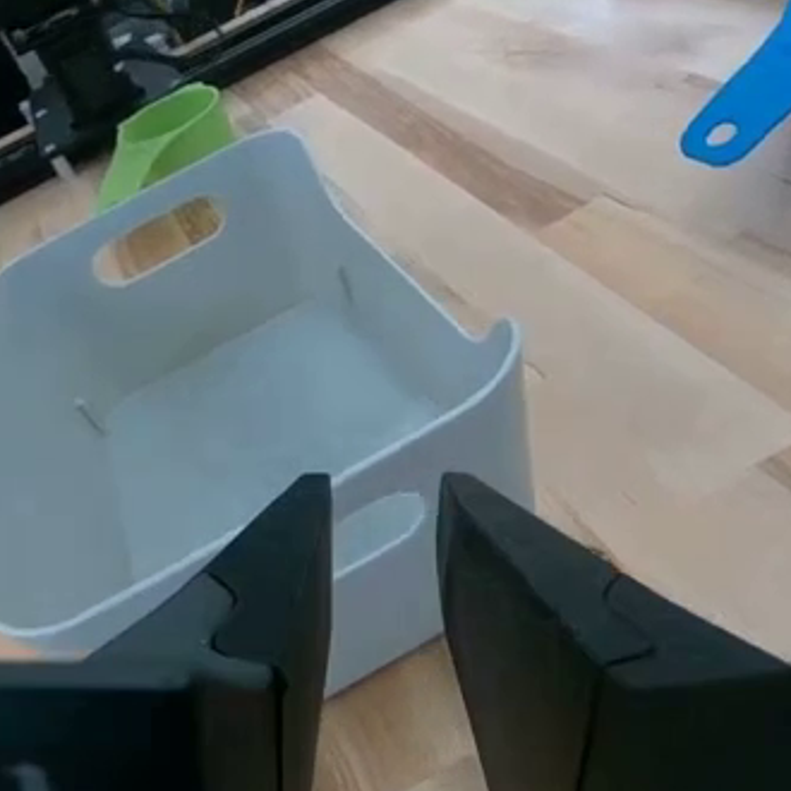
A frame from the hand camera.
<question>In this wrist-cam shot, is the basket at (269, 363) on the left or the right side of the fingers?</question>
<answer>left</answer>
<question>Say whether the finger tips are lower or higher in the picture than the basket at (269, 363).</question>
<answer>lower</answer>
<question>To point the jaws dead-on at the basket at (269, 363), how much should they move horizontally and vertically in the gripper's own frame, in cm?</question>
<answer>3.3 to the left, then 5.6 down</answer>
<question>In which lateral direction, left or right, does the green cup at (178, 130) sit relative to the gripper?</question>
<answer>left</answer>
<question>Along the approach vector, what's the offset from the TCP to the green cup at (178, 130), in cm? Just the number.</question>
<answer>40.9</answer>
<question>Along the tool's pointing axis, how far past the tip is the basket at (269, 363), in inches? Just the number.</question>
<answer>8.7</answer>
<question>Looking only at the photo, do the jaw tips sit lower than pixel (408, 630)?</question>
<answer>no</answer>
